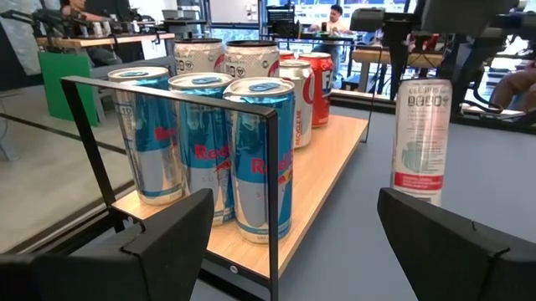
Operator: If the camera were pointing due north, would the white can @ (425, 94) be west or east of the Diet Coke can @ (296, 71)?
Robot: east
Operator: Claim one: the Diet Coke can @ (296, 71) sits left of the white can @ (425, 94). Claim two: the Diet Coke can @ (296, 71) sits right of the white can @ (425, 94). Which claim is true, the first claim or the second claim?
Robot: the first claim
